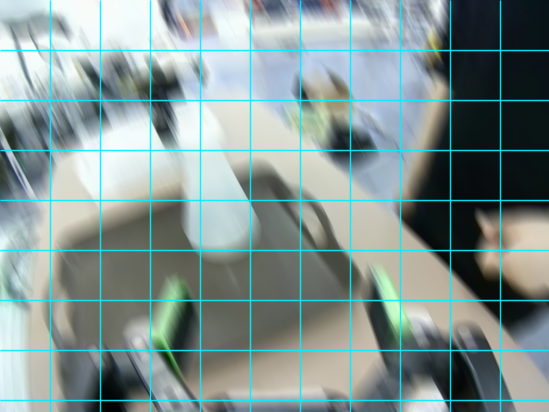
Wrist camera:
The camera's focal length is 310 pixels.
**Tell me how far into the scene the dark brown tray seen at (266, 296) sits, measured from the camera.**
It's roughly 15 inches from the lens.

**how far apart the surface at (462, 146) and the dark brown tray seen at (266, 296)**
About 13 inches, straight-line.

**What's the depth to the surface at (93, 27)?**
It's roughly 15 inches from the lens.

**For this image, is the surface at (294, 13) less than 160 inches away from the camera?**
no

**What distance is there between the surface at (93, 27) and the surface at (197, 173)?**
Looks like 13 inches.

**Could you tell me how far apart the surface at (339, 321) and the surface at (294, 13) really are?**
Straight line: 247 inches.

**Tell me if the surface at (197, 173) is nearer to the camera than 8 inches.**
no

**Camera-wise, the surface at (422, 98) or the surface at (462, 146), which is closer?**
Pretty sure it's the surface at (462, 146).

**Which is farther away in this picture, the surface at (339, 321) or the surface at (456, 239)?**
The surface at (456, 239) is farther.

